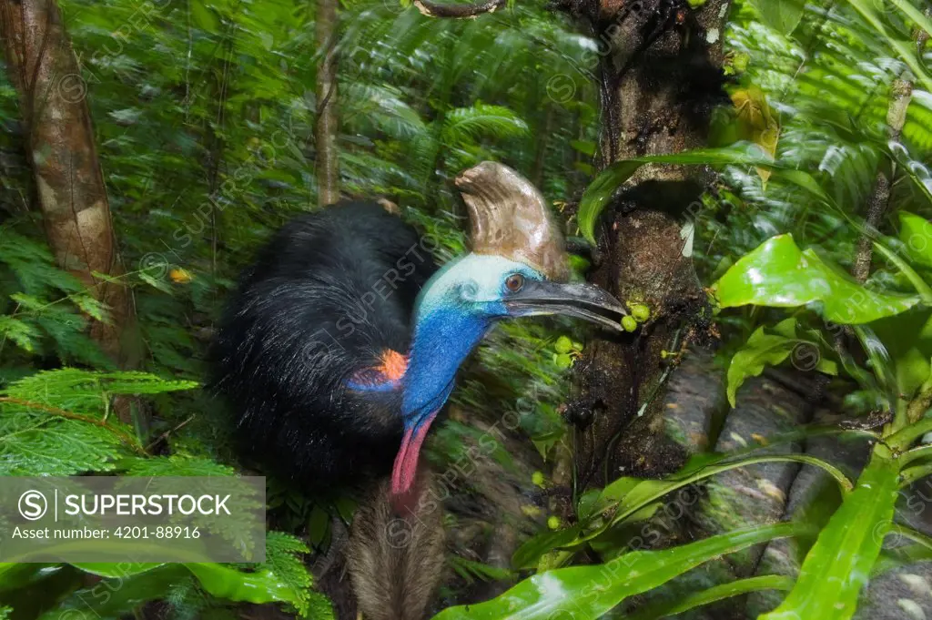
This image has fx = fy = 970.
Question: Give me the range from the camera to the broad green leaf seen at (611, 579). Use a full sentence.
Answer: Along the camera's viewing axis, the broad green leaf seen at (611, 579) is 3.8 feet out.

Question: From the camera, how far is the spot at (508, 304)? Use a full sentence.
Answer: The camera sees the spot at (508, 304) at a depth of 4.7 feet.

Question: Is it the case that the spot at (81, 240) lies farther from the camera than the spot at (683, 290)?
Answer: Yep.

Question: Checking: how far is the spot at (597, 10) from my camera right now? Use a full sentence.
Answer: Measured from the camera, the spot at (597, 10) is 4.1 feet away.

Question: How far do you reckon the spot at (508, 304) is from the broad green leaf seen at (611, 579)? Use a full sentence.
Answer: The spot at (508, 304) and the broad green leaf seen at (611, 579) sit about 1.5 feet from each other.

